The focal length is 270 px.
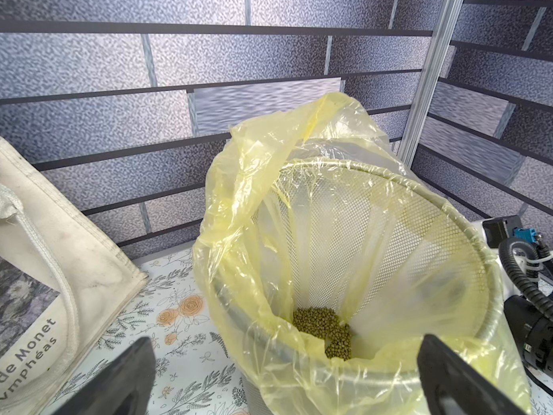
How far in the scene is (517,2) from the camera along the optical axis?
1.719 feet

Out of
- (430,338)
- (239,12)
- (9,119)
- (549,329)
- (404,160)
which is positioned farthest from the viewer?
(404,160)

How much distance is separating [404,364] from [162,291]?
1.464ft

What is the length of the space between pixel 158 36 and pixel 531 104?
740mm

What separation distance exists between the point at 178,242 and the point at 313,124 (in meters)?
0.460

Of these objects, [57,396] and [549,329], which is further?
[57,396]

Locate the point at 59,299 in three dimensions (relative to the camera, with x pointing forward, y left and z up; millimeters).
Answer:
(378, 294, -115)

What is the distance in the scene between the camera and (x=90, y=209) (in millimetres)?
482

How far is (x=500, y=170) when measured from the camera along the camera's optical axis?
63.9cm

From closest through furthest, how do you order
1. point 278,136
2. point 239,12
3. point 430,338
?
point 430,338
point 278,136
point 239,12

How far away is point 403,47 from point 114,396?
79.8 centimetres

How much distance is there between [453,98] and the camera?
691 millimetres

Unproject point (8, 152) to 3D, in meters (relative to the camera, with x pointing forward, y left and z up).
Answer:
(0.322, 0.316, 0.061)

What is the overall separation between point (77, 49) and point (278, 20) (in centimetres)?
32.2

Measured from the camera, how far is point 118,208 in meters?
0.505

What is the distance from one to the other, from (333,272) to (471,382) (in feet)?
1.064

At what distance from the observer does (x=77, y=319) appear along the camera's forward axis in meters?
0.378

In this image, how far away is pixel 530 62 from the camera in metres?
0.533

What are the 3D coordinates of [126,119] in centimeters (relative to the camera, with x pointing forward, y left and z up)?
(43.8, 24.4, 13.6)

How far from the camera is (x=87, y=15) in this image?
35.3 cm

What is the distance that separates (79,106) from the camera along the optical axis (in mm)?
399

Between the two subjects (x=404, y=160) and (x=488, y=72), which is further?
(x=404, y=160)
